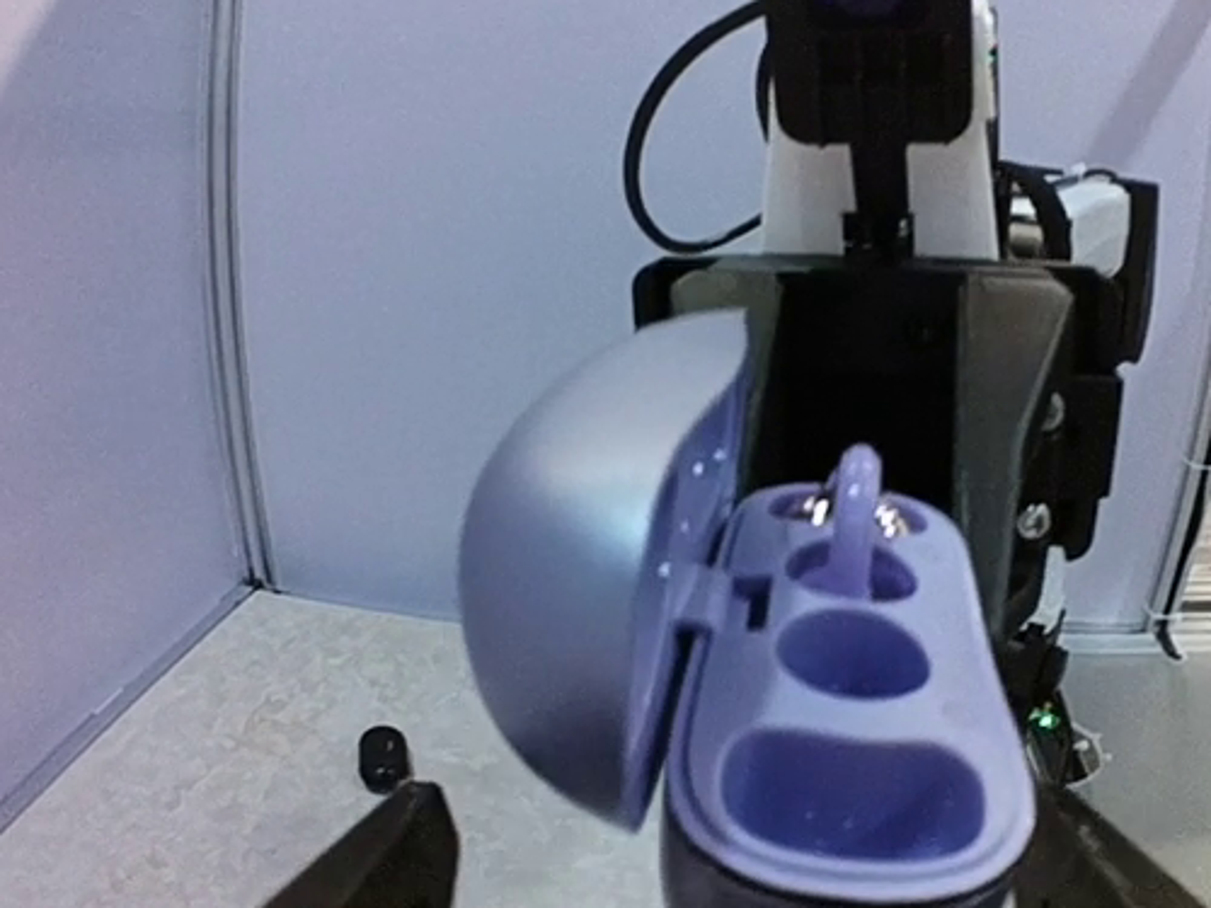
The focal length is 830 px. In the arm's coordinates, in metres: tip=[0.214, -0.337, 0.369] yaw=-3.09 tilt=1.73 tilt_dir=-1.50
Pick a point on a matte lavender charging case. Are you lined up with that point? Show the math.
Matte lavender charging case: pixel (761, 657)
Spot straight below the gripper: (732, 837)
Gap right in the picture: about 0.000 m
Gap up in the picture: about -0.018 m, ignoring height (the point only appears above the landing spot because of the viewpoint)
Picture right, in the arm's axes = (cos(yaw), sin(yaw)) = (cos(-3.09), sin(-3.09)) = (-0.999, -0.052)
Picture up, in the arm's axes = (-sin(yaw), cos(yaw)) = (0.052, -0.999)
Move = gap right * picture right + gap up * picture up = 0.000 * (-0.999, -0.052) + (-0.018) * (0.052, -0.999) = (-0.001, 0.018) m
New position = tip + move = (0.214, -0.337) + (-0.001, 0.018) = (0.213, -0.319) m
Length of the move = sqrt((-0.001)^2 + 0.018^2) = 0.018 m
Lined up (within 0.02 m)? 0.018 < 0.02, so yes
